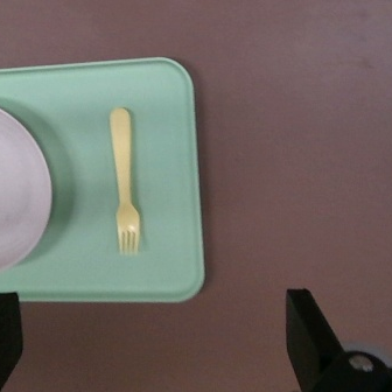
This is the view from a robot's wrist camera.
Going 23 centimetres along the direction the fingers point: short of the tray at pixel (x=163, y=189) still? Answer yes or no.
Yes.

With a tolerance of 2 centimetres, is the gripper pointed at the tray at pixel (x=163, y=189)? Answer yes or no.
No.

